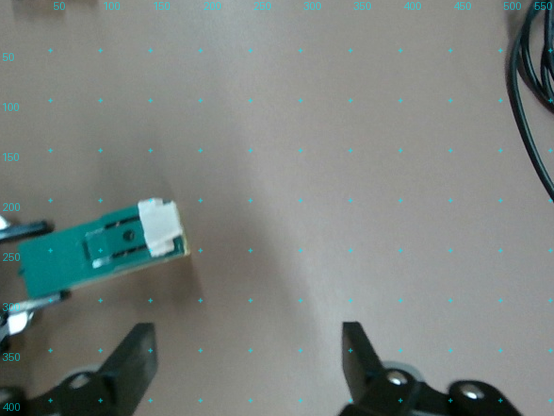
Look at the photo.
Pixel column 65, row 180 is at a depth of 305 millimeters.
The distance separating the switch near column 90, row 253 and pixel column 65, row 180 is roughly 79 millimeters.
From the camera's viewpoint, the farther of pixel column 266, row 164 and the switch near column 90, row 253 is pixel column 266, row 164.
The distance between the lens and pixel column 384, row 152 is 318 millimeters.
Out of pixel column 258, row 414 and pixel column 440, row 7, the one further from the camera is pixel column 440, row 7.
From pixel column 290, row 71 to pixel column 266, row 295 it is 197 millimeters.
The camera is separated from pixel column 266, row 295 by 300 millimeters.
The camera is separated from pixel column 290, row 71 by 324 millimeters.
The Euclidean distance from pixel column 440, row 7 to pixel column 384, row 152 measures 151 millimeters.
